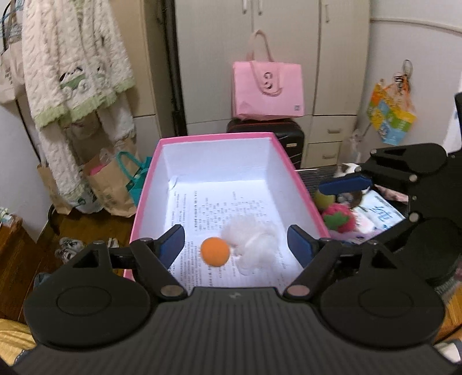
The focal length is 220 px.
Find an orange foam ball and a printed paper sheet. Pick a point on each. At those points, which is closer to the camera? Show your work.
Orange foam ball: at (215, 250), depth ~ 27.4 cm
Printed paper sheet: at (213, 207), depth ~ 38.4 cm
Compare the depths: 27.4 < 38.4
Closer: orange foam ball
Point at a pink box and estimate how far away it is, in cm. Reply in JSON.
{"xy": [292, 170], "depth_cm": 29.5}
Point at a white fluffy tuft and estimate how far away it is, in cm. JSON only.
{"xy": [253, 239], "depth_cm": 27.0}
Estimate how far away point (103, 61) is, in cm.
71.0
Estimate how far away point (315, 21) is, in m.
0.793
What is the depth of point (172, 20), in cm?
75.6
